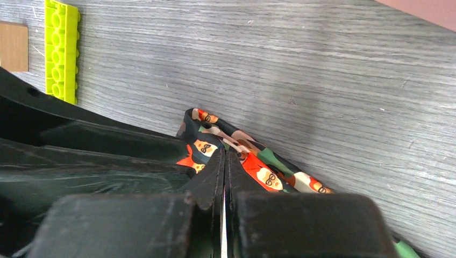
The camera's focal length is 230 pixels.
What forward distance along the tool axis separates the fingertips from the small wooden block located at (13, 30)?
0.145 metres

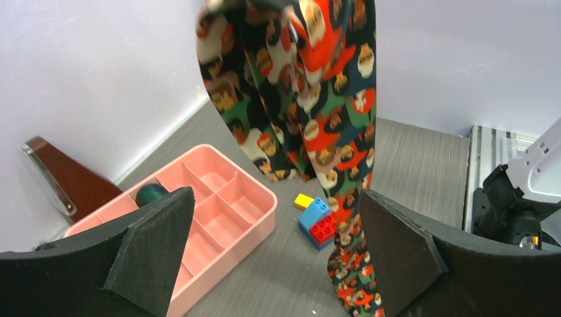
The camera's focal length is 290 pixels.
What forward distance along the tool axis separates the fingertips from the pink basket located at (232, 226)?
0.177 metres

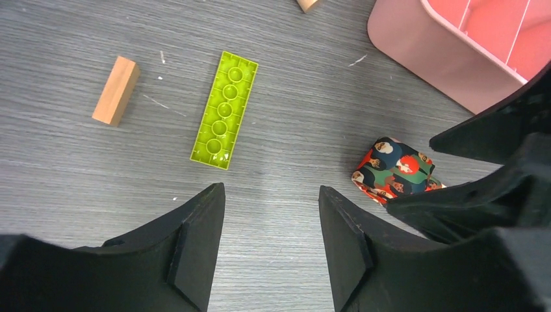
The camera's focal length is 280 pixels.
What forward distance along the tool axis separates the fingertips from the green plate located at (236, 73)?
0.127 metres

